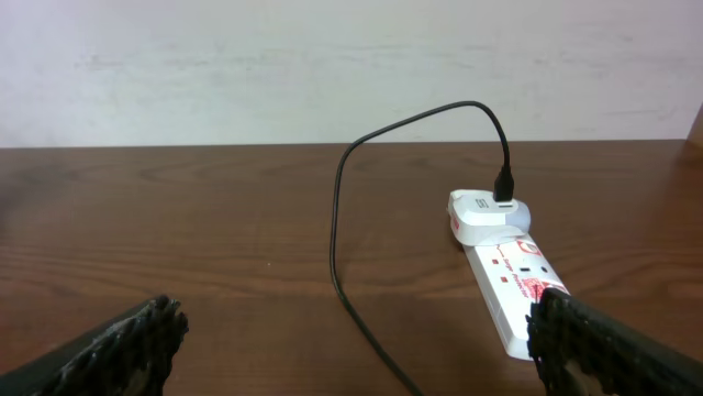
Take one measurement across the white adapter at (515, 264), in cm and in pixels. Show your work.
Physical size ≈ 6.1 cm
Endpoints: (477, 281), (540, 253)
Apparent size = √((540 − 477)² + (281 − 253)²) = 69 px
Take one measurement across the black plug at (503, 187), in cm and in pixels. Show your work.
Physical size ≈ 3.3 cm
Endpoints: (503, 166), (503, 201)
Apparent size = 201 − 166 = 35 px
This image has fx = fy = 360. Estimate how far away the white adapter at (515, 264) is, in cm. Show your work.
Distance = focal length × physical size / apparent size = 360 × 6.1 / 69 = 31.8 cm
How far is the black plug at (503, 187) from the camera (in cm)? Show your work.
Distance = focal length × physical size / apparent size = 360 × 3.3 / 35 = 33.9 cm
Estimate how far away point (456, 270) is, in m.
0.339
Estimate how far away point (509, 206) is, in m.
0.334
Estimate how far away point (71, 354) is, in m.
0.061
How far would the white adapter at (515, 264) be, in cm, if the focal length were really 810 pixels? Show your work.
Distance = focal length × physical size / apparent size = 810 × 6.1 / 69 = 71.6 cm
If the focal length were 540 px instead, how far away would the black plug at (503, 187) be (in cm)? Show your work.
Distance = focal length × physical size / apparent size = 540 × 3.3 / 35 = 50.9 cm
